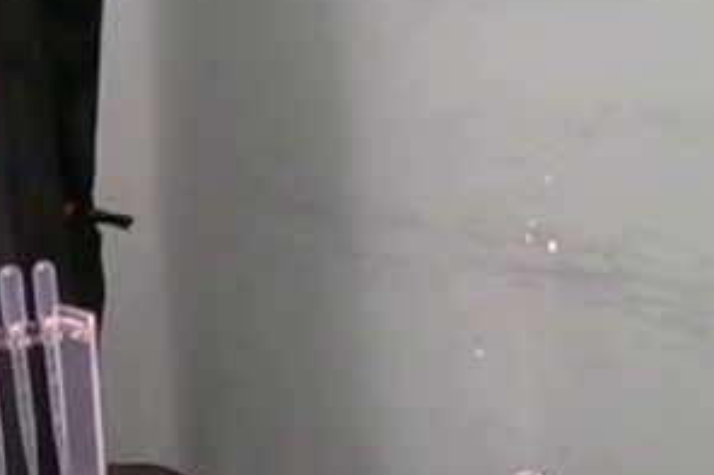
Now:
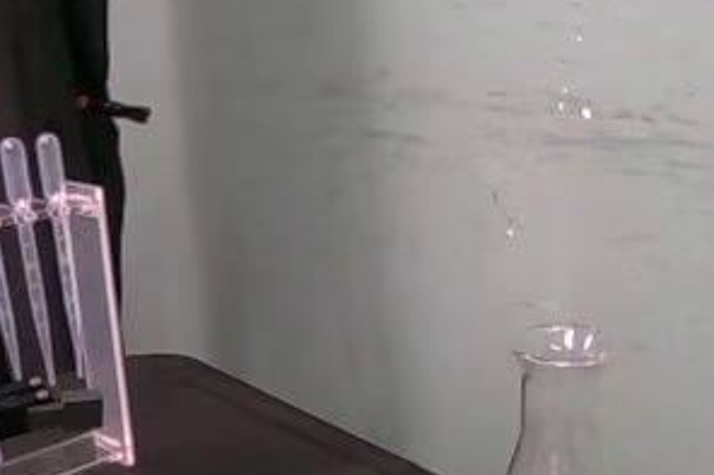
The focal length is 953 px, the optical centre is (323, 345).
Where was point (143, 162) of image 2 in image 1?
[122, 263]
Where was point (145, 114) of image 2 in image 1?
[129, 221]
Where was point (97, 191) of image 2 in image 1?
[89, 317]
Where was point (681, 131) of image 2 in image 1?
[640, 268]
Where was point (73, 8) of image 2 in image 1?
[64, 122]
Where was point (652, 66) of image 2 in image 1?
[613, 207]
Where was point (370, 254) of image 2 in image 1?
[344, 366]
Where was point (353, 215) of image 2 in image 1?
[328, 328]
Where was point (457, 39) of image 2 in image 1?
[431, 170]
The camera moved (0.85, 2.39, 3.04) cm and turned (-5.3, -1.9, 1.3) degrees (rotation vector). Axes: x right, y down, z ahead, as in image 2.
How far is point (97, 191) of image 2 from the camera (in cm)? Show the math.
In image 1: (89, 317)
Lens distortion: small
Without the rotation = (89, 317) rotated by (5.3, 1.9, -1.3) degrees = (119, 234)
Parallax in y = 234 - 191 = 43 px
Pixels from centre = 234 - 345 = -111 px
Depth = (focal length * move down - pixels from centre * move ahead) / parallax = (953 * 2.39 - (-111) * 3.04) / 43 = (2277.67 - (-337.44)) / 43 = 2615.11 / 43 = 60.8 cm
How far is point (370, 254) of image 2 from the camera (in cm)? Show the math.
In image 1: (344, 366)
Lens distortion: small
Without the rotation = (344, 366) rotated by (5.3, 1.9, -1.3) degrees = (375, 277)
Parallax in y = 277 - 254 = 23 px
Pixels from centre = 277 - 345 = -68 px
Depth = (focal length * move down - pixels from centre * move ahead) / parallax = (953 * 2.39 - (-68) * 3.04) / 23 = (2277.67 - (-206.72)) / 23 = 2484.39 / 23 = 108.0 cm
